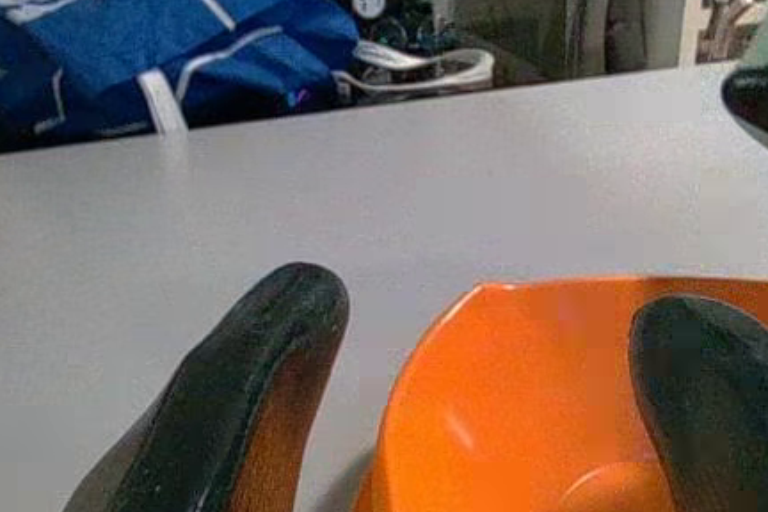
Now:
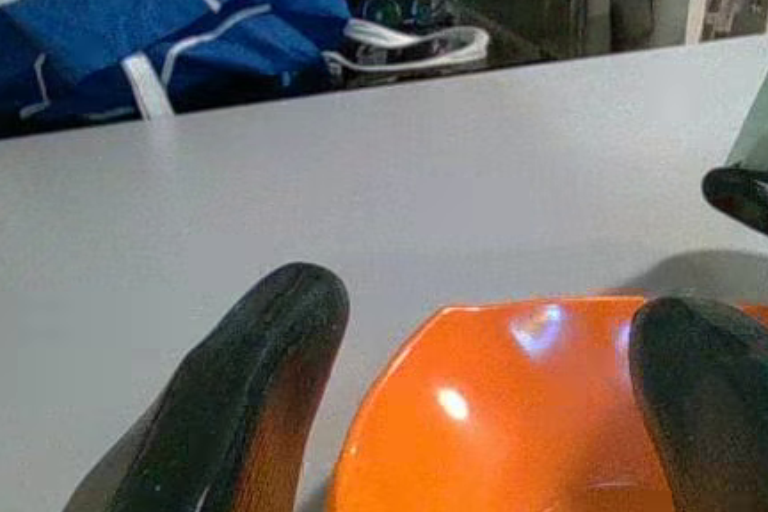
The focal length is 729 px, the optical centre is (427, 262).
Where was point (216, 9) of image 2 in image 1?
[230, 28]
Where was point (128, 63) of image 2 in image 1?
[145, 78]
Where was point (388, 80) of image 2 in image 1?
[397, 99]
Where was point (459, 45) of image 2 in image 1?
[465, 66]
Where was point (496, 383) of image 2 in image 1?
[527, 357]
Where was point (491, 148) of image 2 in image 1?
[501, 159]
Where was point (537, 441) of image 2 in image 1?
[567, 414]
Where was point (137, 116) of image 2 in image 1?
[152, 130]
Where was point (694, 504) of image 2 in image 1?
on the gripper
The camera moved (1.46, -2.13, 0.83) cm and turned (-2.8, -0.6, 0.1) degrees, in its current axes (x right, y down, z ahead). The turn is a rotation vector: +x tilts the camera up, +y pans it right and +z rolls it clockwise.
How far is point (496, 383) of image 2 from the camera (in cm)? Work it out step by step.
Match in image 1: (527, 357)
Lens distortion: small
Corrected for the turn = (527, 357) rotated by (2.8, 0.6, -0.1) degrees = (534, 321)
Shift in y = 321 − 383 = -62 px
Pixels from centre = 321 − 262 = 59 px
Depth = (focal length × move down − pixels from centre × move ahead) ÷ shift = (729 × (-2.13) − 59 × 0.83) ÷ (-62) = (-1552.77 − 48.97) ÷ (-62) = -1601.74 ÷ (-62) = 25.8 cm
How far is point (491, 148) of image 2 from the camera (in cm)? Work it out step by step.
Match in image 1: (501, 159)
Lens distortion: small
Corrected for the turn = (501, 159) rotated by (2.8, 0.6, -0.1) degrees = (509, 122)
Shift in y = 122 − 148 = -26 px
Pixels from centre = 122 − 262 = -140 px
Depth = (focal length × move down − pixels from centre × move ahead) ÷ shift = (729 × (-2.13) − (-140) × 0.83) ÷ (-26) = (-1552.77 − (-116.2)) ÷ (-26) = -1436.57 ÷ (-26) = 55.3 cm
